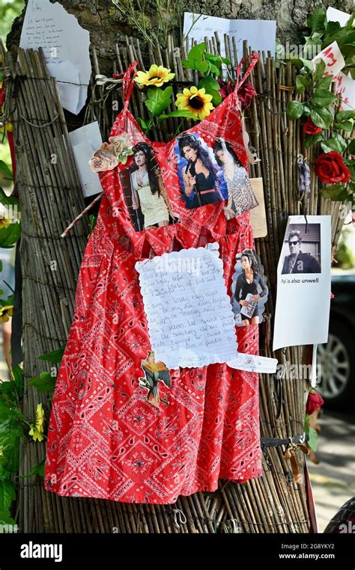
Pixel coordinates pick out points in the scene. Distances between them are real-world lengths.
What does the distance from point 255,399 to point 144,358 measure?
1.22ft

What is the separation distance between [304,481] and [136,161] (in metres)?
1.26

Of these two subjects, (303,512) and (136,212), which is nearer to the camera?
(136,212)

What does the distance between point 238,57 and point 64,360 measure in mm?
1080

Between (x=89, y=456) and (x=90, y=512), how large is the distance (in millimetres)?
375

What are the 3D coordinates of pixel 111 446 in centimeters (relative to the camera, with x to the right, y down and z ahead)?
(-19, 46, 194)

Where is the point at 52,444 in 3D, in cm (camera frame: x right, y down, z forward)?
(-36, 47, 198)

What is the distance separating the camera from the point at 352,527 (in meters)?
2.06

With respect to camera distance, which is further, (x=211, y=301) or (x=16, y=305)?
(x=16, y=305)

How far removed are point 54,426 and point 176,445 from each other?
0.37 m

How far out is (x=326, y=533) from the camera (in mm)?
2098

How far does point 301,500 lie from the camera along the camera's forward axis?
2.34 m

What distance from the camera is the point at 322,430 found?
5.46 meters

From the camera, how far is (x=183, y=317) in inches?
77.5

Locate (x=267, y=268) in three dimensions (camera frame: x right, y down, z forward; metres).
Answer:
(0.29, -0.05, 2.20)

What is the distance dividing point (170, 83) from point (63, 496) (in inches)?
51.8

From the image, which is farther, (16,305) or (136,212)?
(16,305)

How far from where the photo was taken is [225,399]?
2.03m

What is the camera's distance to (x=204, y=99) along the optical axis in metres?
1.95

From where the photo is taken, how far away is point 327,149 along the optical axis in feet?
7.17

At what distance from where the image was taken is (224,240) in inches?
79.0
